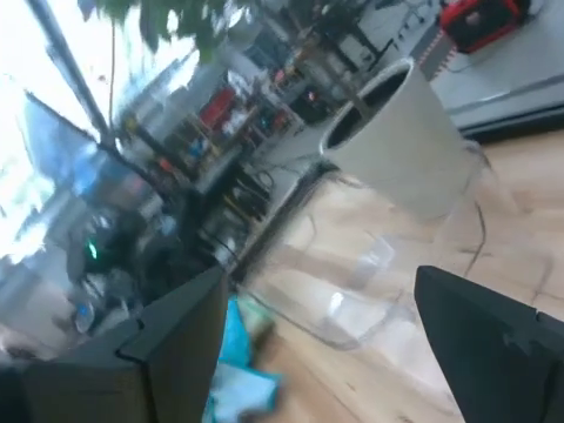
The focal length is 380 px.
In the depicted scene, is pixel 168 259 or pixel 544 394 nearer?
pixel 544 394

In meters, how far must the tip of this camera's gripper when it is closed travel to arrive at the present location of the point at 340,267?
0.42

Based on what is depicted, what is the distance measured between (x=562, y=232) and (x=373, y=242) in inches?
9.07

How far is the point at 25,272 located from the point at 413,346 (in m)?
4.30

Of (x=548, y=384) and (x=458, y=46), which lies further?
(x=458, y=46)

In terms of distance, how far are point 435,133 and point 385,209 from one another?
16.9 cm

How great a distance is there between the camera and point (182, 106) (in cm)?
460.2

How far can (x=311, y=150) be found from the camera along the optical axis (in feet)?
16.76

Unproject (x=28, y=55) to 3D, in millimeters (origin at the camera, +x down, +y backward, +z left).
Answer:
(-1458, -3571, 2370)

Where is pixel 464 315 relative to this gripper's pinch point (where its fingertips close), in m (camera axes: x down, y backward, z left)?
(0.003, 0.028, -0.027)

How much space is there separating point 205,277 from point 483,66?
10.429 feet

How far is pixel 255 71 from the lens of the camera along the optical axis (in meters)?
4.89

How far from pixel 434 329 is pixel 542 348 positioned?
0.04 metres

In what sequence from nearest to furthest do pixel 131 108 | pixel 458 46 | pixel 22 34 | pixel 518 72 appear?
pixel 518 72, pixel 458 46, pixel 22 34, pixel 131 108

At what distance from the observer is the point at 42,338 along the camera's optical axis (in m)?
3.62

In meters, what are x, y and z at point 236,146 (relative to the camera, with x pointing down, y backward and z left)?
(-0.833, -4.885, 0.575)

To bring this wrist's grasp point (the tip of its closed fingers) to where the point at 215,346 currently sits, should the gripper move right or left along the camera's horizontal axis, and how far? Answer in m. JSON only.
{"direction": "left", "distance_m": 0.028}

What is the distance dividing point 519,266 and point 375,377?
0.15 meters

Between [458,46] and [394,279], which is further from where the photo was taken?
[458,46]

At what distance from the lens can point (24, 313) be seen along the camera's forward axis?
361.9 centimetres

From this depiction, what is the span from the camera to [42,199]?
3814 millimetres

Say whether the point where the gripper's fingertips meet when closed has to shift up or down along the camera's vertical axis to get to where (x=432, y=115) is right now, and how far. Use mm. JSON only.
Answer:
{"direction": "up", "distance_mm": 113}

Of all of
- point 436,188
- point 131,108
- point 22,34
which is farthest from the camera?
point 131,108

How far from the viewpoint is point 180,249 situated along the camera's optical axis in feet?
2.19

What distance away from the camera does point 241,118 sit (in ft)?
16.06

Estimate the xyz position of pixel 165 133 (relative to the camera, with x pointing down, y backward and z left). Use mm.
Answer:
(-931, -4557, 1390)

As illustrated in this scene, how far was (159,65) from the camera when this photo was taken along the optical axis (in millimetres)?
4460
